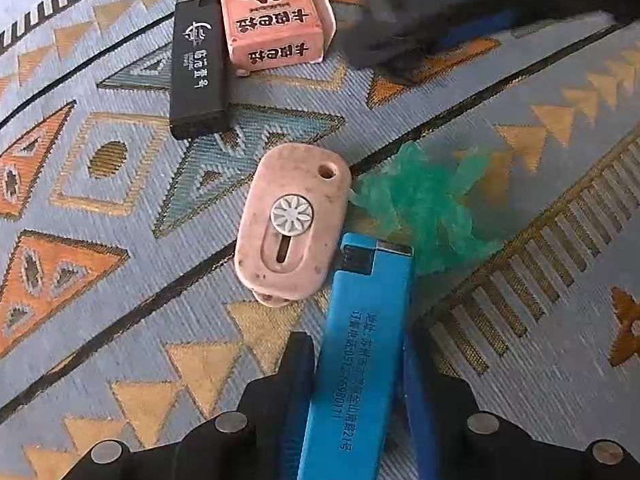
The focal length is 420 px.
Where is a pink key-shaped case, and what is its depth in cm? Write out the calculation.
Position in the image: (288, 226)
Opposite edges: (243, 212), (339, 238)
Size in the image = sqrt((339 - 243)**2 + (238 - 212)**2) = 99 px
Actual size ~ 3.3 cm
Distance from the camera = focal length * actual size / size in the image = 420 * 3.3 / 99 = 14.0 cm
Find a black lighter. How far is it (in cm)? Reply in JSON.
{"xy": [200, 70], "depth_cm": 15.0}
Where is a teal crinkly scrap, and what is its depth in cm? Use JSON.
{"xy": [427, 205], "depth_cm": 14.0}
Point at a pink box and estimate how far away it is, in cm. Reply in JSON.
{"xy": [275, 19], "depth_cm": 15.4}
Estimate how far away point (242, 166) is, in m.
0.151
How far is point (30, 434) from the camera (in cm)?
10.7
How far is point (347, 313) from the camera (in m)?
0.120
